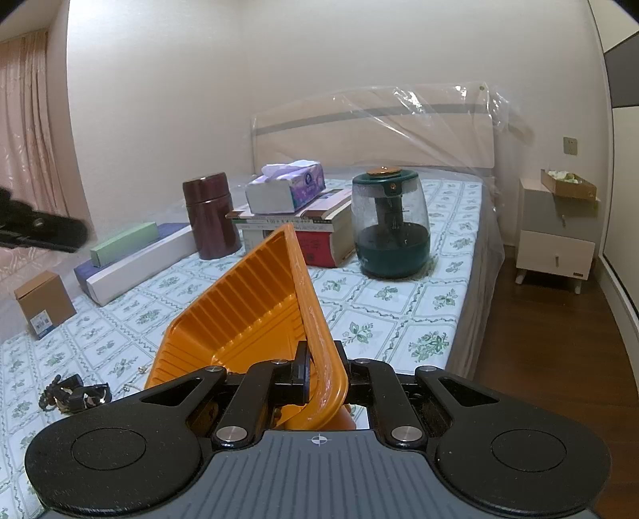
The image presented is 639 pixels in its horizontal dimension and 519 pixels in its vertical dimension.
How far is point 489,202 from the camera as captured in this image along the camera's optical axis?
3.477 ft

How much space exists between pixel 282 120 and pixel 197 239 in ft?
4.83

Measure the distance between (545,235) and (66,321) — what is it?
169.2 cm

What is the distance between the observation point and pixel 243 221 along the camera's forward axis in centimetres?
57.7

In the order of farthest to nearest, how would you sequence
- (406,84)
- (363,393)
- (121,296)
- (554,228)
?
(406,84) → (554,228) → (121,296) → (363,393)

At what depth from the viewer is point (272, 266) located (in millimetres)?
327

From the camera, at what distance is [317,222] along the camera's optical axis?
0.49 metres

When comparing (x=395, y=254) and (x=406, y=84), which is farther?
(x=406, y=84)

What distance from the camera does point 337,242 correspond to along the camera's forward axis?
0.51 m

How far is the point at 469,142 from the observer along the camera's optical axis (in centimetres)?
124.9

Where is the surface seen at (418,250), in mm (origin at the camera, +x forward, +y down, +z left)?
(437, -39, -152)

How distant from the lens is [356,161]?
1612mm

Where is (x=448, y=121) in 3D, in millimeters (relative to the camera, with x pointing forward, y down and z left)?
(1266, -786, -659)

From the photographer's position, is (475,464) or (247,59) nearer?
(475,464)

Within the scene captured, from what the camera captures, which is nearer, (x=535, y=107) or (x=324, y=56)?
(x=535, y=107)

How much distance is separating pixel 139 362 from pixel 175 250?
38.9cm

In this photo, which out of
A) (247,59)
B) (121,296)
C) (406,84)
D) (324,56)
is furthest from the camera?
(247,59)

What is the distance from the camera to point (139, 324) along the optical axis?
0.44m

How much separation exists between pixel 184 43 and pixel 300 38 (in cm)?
75.0

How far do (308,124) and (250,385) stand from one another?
189.0 centimetres

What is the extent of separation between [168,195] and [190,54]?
0.93m

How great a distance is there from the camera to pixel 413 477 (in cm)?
4.3

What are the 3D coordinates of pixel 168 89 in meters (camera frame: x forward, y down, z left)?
(1.311, -1.079, 0.866)
